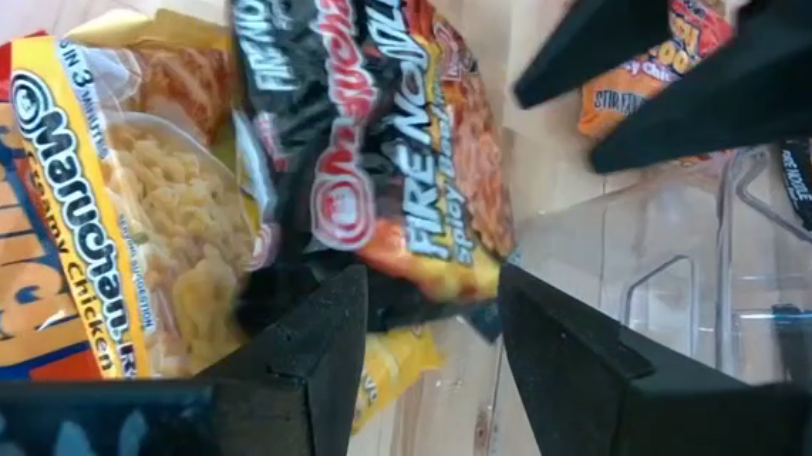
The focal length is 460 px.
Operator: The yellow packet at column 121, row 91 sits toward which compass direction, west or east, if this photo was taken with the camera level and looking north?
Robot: West.
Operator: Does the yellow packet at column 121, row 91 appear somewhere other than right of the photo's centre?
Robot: Yes.
